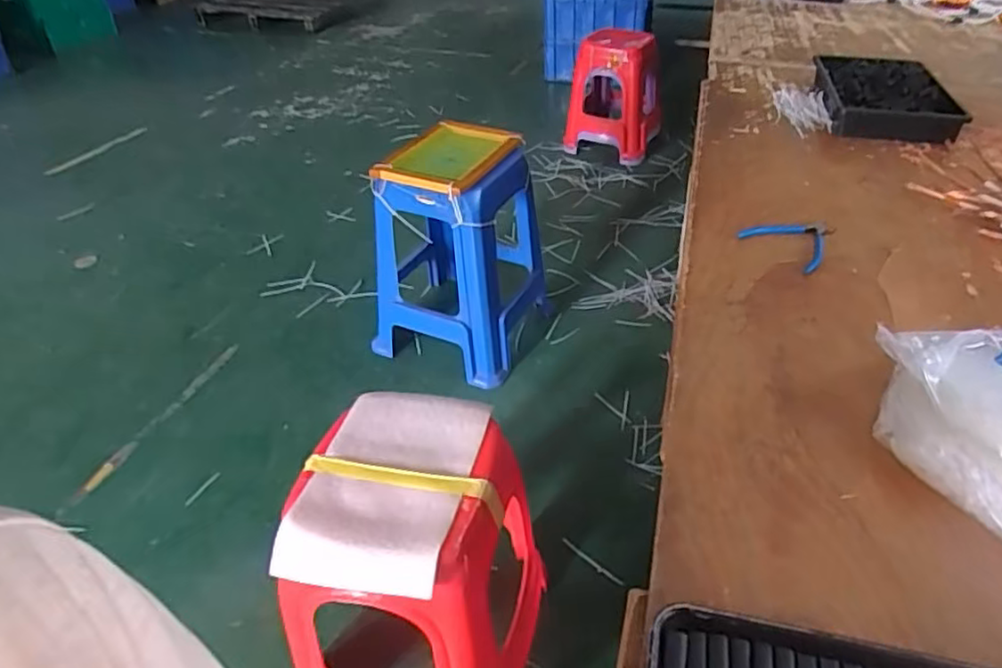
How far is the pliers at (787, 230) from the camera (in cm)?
95.5
